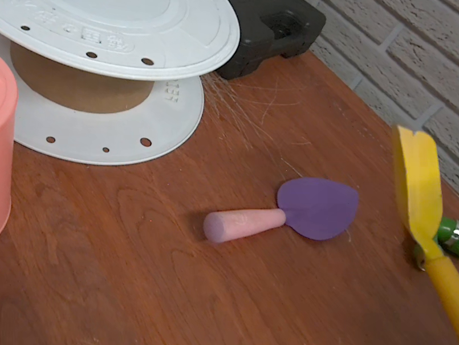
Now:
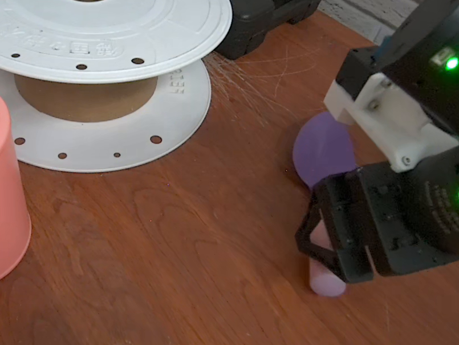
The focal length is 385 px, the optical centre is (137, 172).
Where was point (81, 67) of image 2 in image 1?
[91, 55]
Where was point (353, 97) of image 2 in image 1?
moved
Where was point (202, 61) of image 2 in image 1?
[201, 75]
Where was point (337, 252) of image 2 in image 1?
moved
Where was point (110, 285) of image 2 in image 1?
[84, 280]
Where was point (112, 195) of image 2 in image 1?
[96, 189]
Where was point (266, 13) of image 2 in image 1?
[266, 42]
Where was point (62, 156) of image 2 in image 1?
[50, 140]
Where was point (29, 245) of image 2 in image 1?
[6, 225]
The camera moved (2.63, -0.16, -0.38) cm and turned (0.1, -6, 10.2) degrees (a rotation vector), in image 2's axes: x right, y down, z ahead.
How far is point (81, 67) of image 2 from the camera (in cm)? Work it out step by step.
Same point in image 1: (91, 55)
Lens distortion: small, but non-square pixels can throw off triangulation
Depth by eye ≈ 31.2 cm
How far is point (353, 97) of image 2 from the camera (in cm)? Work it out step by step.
Same point in image 1: it moved, so can't triangulate
Depth by eye ≈ 24.1 cm
